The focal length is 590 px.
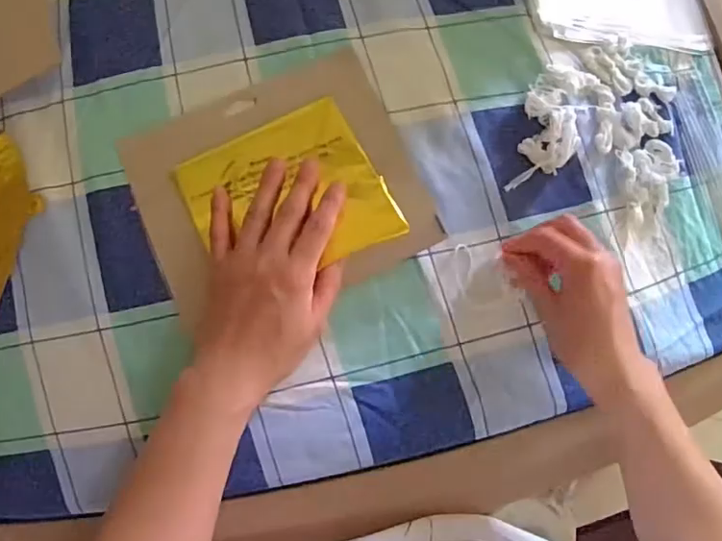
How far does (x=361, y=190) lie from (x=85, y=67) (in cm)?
23.5

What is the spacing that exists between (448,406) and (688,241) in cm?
25.2

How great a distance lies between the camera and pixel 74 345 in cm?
37.7

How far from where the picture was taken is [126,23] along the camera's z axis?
0.41m

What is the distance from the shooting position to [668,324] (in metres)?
0.43

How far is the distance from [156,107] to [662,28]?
0.46 meters

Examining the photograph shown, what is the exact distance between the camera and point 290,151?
1.335 ft

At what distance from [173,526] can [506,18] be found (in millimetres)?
450

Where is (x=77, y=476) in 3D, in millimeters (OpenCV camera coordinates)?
(-198, 148, 365)

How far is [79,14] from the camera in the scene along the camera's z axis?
408 mm

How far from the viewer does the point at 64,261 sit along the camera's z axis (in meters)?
0.38

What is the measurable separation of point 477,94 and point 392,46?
0.08 metres

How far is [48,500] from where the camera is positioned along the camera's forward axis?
359 millimetres

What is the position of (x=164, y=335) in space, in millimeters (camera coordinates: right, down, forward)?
(-134, 46, 387)

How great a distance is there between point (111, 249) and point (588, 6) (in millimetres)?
442

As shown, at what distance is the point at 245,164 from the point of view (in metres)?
0.41

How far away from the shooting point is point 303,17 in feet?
1.41

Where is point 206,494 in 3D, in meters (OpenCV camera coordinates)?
(-0.096, 0.141, 0.344)
